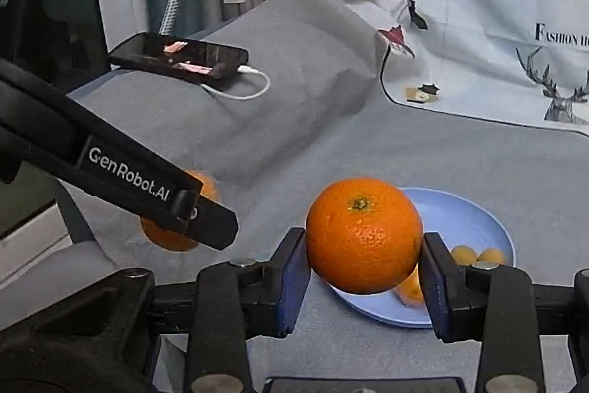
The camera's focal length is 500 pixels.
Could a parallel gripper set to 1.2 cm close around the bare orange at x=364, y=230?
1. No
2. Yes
1
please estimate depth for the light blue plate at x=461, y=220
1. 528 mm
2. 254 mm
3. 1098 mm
1
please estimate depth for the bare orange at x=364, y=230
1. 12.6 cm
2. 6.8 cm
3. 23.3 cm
1
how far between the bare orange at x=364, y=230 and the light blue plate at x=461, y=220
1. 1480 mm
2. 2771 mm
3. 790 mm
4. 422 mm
4
